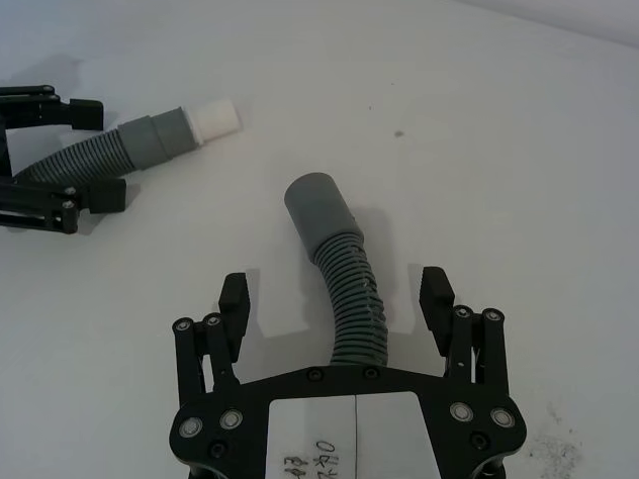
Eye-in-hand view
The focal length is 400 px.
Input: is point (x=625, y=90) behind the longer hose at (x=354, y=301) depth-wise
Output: Yes
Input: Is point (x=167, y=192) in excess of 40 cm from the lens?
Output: No
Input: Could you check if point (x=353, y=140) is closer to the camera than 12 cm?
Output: No
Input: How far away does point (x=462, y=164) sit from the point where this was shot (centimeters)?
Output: It's about 21.9 cm away.
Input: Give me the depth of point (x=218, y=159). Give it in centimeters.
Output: The depth is 22.2 cm.
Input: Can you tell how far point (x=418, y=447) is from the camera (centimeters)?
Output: 9.6 cm.
